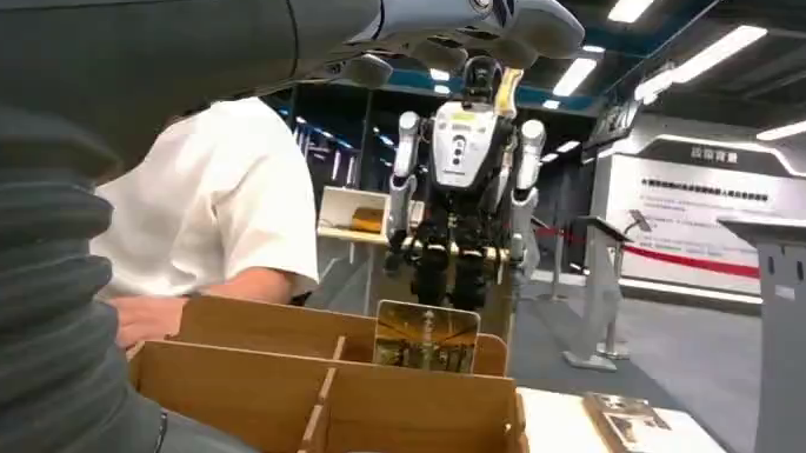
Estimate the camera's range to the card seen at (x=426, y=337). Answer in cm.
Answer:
26.2 cm
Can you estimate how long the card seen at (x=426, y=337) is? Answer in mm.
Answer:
53 mm
